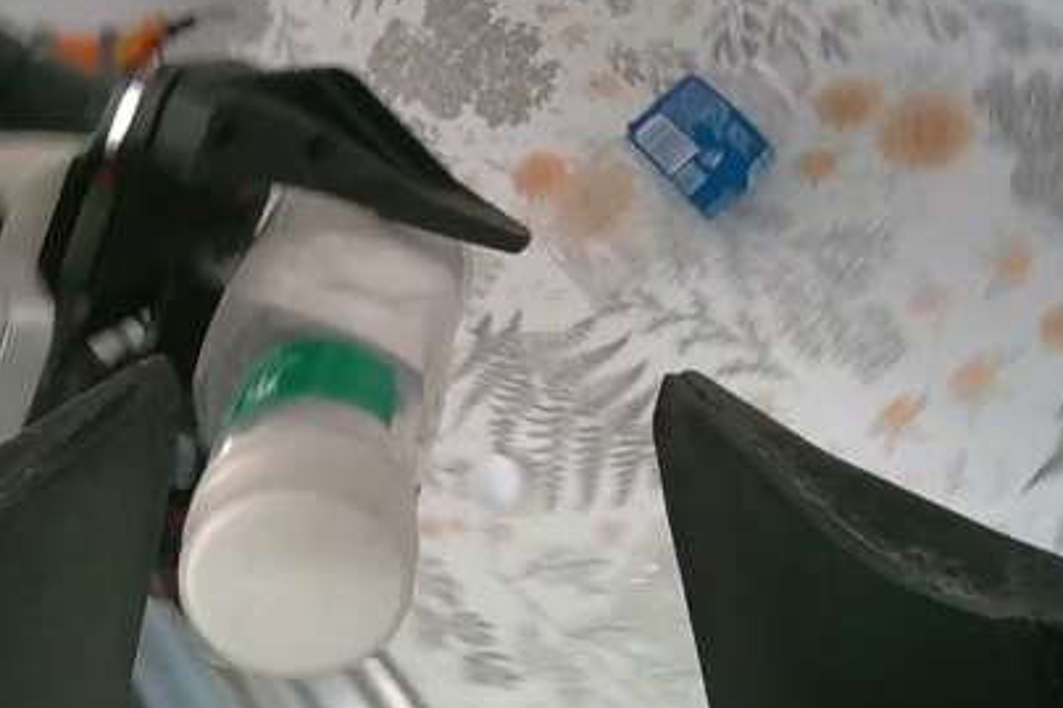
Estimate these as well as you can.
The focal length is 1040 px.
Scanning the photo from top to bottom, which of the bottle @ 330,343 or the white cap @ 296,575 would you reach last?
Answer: the white cap
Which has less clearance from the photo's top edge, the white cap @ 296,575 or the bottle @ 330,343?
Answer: the bottle
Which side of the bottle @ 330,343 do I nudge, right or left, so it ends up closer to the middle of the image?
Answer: left
